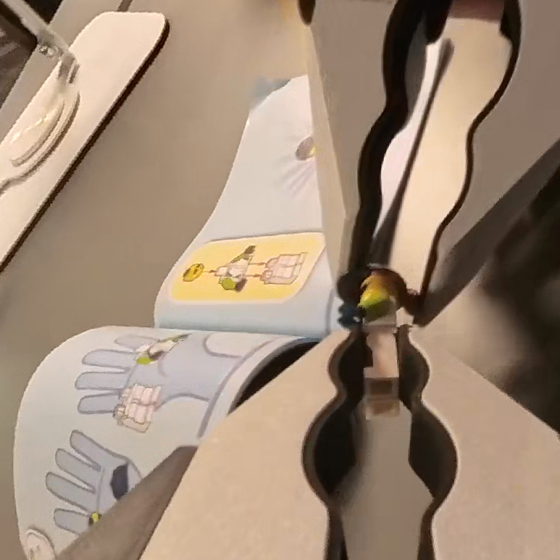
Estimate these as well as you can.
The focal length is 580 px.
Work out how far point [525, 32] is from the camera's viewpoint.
12.9 centimeters
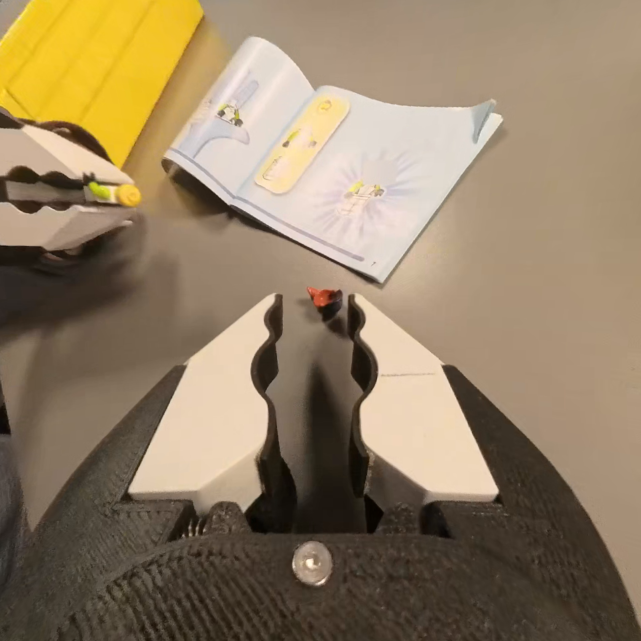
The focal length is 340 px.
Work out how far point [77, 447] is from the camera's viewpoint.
21.6 centimeters
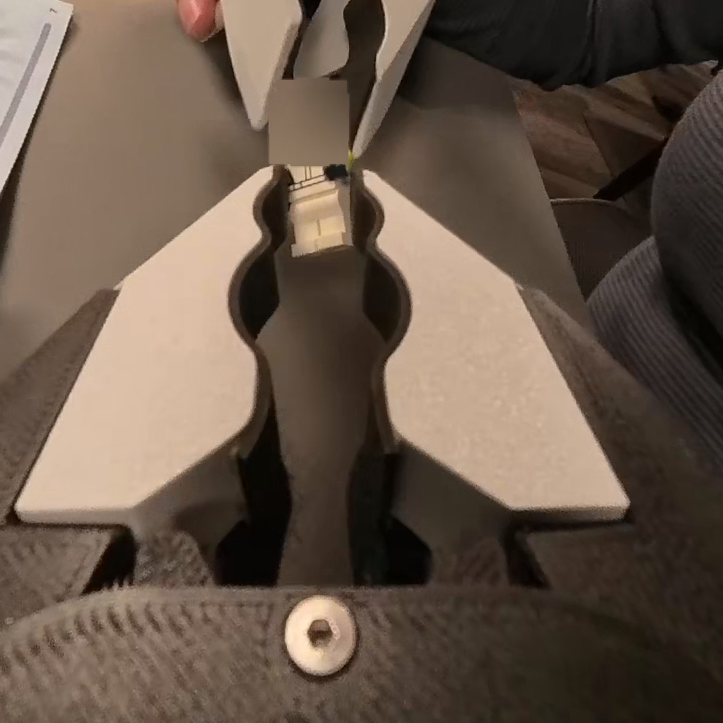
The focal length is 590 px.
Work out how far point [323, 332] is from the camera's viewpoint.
19.6 centimeters
